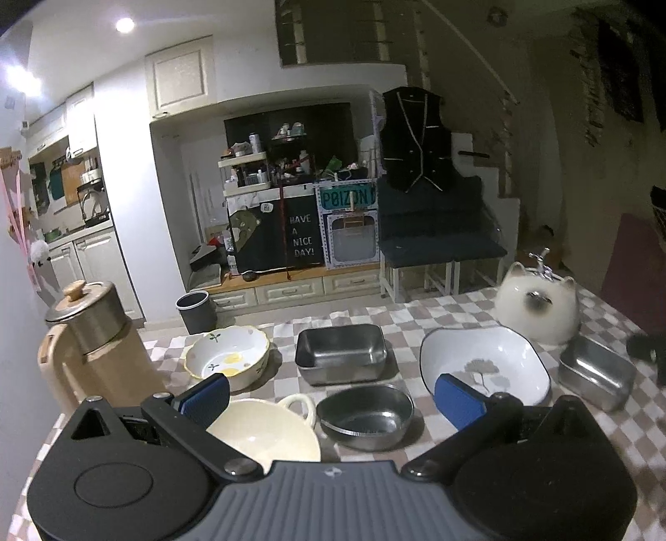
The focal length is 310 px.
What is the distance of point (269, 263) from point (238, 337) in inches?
65.38

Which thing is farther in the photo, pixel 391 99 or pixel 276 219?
pixel 276 219

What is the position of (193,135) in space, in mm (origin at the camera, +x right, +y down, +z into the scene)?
(-1073, -1304, 1983)

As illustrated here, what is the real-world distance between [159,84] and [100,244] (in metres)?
1.221

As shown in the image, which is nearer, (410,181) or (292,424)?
(292,424)

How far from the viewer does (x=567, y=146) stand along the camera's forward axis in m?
1.957

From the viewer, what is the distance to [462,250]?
185.1cm

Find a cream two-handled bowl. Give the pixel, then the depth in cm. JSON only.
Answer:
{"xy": [266, 433], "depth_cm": 36.4}

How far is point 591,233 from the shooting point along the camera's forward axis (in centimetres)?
197.7

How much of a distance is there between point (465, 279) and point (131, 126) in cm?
256.0

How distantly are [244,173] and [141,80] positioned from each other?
1.035 meters

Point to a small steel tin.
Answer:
[595, 376]

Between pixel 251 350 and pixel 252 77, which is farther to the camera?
pixel 252 77

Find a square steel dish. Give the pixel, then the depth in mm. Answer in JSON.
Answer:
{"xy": [341, 352], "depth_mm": 523}

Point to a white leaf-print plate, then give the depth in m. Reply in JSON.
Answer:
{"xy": [485, 370], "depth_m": 0.434}

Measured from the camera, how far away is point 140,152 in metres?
1.570

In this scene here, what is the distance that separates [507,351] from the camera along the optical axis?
17.40 inches

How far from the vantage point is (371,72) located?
60.22 inches

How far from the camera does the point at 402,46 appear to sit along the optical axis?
149.3 cm

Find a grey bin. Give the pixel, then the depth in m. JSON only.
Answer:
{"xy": [195, 310], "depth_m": 1.901}

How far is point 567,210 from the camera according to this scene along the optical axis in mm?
2224

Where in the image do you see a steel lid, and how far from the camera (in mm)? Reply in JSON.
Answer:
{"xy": [87, 296], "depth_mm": 323}

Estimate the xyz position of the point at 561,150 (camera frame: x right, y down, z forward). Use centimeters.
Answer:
(214.9, -144.2, 205.2)
